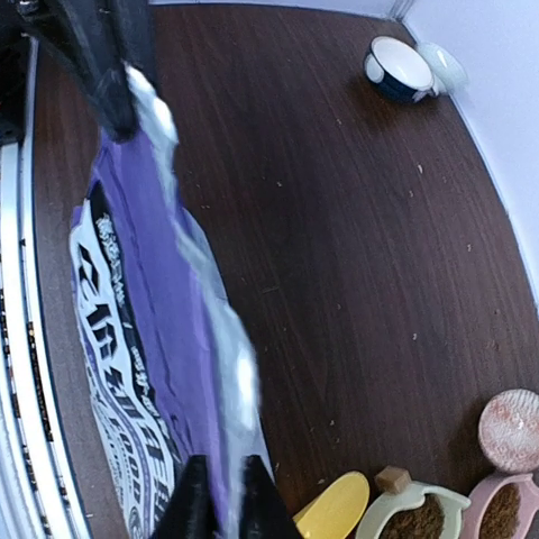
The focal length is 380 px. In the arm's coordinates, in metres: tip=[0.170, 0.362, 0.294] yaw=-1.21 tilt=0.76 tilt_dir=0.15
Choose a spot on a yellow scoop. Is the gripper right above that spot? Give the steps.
Yellow scoop: pixel (332, 515)
Spot straight below the gripper: (226, 471)
Error right in the picture ~ 0.149 m
Error up in the picture ~ -0.110 m
Picture right, in the arm's axes = (cos(yaw), sin(yaw)) = (cos(-1.21), sin(-1.21)) = (0.353, -0.936)
Picture up, in the arm's axes = (-sin(yaw), cos(yaw)) = (0.936, 0.353)
Move = error right * picture right + error up * picture up = 0.149 * (0.353, -0.936) + (-0.110) * (0.936, 0.353) = (-0.050, -0.178) m
Target = tip + move = (0.170, 0.362) + (-0.050, -0.178) = (0.120, 0.184) m
Distance to move = sqrt((-0.050)**2 + (-0.178)**2) = 0.185 m
Lined up (within 0.02 m)? 0.185 >= 0.02, so no
